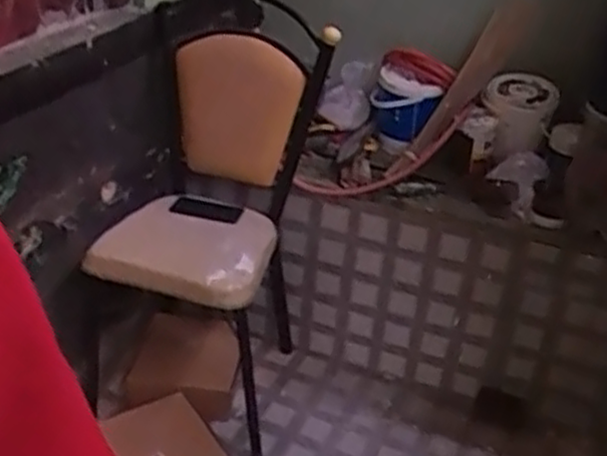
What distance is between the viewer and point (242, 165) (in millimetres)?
1851

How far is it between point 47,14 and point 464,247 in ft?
3.48

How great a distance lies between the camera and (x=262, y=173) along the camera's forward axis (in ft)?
6.01

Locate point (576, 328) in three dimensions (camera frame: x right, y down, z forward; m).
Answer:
(0.666, 0.246, 1.906)

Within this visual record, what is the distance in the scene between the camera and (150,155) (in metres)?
1.89

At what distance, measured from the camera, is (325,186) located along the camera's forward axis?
193.6 cm

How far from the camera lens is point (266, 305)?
7.127ft

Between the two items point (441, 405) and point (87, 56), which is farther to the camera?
point (441, 405)

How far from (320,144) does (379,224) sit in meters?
0.28

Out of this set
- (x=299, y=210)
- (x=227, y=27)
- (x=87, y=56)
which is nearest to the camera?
(x=87, y=56)

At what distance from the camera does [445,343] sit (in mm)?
2039

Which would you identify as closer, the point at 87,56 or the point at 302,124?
the point at 87,56

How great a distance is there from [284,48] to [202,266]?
0.51 m

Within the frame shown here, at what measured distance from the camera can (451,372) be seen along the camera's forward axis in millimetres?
2072

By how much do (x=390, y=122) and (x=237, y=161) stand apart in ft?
1.34

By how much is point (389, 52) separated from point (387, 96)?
0.359 ft

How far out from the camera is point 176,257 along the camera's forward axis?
1671mm

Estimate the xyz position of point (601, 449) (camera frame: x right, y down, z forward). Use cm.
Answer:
(72.2, 53.6, 189.0)

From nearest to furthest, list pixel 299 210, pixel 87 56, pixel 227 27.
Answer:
pixel 87 56
pixel 227 27
pixel 299 210

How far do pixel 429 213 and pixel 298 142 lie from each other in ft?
1.16

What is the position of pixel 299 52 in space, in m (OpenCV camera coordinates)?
(-0.009, -0.379, 1.698)

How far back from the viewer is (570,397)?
1.98 metres
